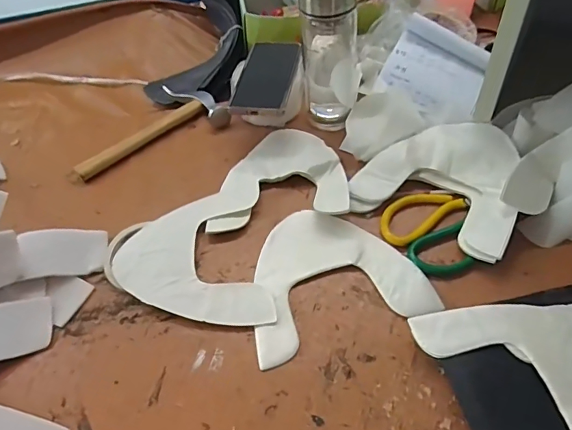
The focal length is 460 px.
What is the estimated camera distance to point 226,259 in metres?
0.507

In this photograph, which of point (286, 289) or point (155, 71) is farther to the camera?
point (155, 71)

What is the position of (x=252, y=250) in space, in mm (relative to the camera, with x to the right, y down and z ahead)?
(-38, 40, 512)

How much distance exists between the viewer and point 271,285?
1.577ft

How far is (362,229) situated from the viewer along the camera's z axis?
20.12 inches

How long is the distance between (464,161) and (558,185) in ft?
0.325

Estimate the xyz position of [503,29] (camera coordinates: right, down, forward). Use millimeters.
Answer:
(228, -195, 483)

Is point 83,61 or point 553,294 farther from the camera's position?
point 83,61

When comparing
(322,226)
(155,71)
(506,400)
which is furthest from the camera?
(155,71)

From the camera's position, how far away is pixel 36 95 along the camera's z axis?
0.793 meters

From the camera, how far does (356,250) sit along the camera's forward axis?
1.624ft

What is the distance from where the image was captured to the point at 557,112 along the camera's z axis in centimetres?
53.0

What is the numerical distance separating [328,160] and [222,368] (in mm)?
281

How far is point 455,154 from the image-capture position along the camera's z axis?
53.9 centimetres

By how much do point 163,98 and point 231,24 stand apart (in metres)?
0.181

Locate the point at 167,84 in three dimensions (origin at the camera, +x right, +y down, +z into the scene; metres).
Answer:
(-0.186, -0.206, 0.720)

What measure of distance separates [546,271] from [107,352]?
0.444 metres

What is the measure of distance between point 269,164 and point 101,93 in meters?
0.389

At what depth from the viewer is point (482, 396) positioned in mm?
376

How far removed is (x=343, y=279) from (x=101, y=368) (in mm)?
255

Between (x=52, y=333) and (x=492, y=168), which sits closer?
(x=52, y=333)

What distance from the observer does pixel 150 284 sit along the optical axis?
0.484 metres

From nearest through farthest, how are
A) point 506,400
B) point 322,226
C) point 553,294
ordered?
point 506,400, point 553,294, point 322,226
